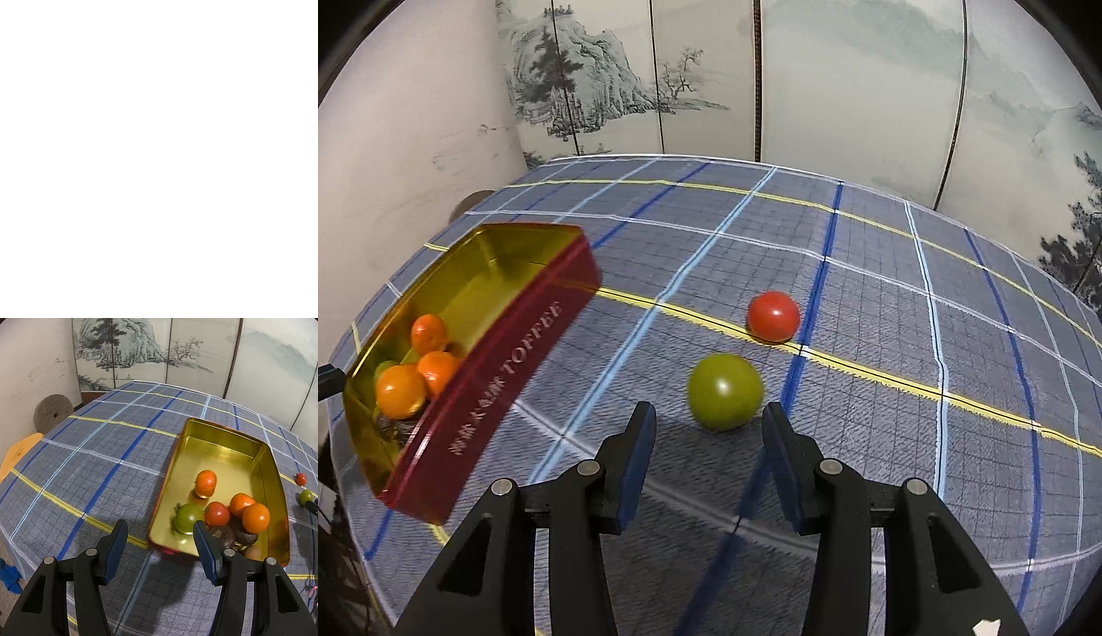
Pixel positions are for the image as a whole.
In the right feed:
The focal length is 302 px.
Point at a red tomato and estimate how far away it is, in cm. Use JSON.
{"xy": [772, 316], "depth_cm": 17.0}
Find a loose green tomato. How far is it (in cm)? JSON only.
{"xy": [725, 392], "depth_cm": 13.1}
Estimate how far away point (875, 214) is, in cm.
31.0
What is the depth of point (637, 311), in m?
0.208
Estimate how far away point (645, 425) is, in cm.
9.9
